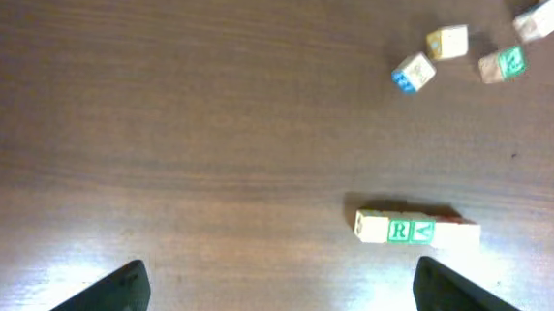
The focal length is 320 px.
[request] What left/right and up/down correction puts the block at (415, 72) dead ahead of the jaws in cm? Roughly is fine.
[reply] right 15 cm and up 1 cm
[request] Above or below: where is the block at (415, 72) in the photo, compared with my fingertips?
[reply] above
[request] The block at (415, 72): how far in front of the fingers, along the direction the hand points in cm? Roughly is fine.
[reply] 29 cm
